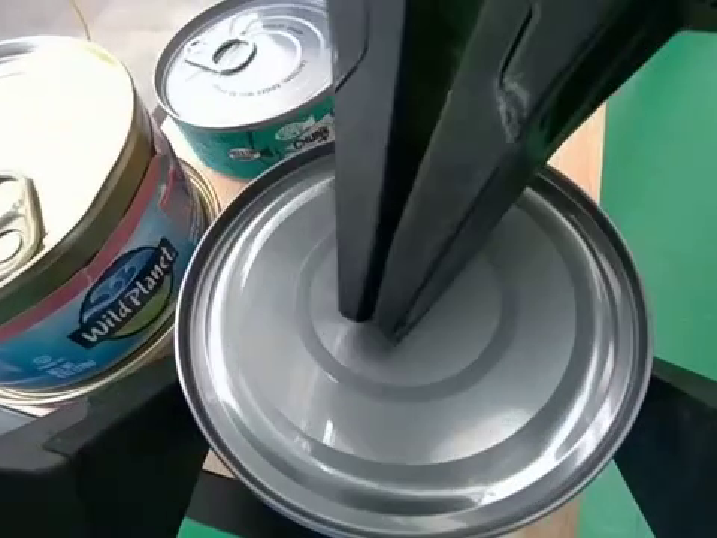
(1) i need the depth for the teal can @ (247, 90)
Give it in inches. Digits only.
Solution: 7.4
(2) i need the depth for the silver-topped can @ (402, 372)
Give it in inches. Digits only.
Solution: 3.1
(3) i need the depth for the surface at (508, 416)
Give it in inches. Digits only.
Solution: 2.9
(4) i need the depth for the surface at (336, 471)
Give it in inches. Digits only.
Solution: 2.9
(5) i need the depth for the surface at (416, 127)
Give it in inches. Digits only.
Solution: 2.7
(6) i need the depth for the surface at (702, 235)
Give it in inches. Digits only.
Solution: 10.7
